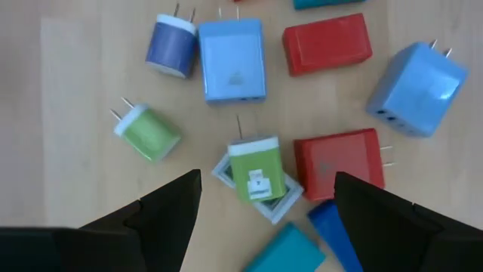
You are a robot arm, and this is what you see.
Does a tool sliding straight from the green charger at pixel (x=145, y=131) to the light blue block at pixel (x=421, y=82) move toward the image's right edge? Answer: Yes.
If the image were flipped only top to bottom, which side of the light blue block at pixel (x=421, y=82) would the green charger be on, right or left? Answer: Left.
Rotate this image 180 degrees: would the green charger then appear higher than the light blue block at pixel (x=421, y=82)? Answer: Yes.
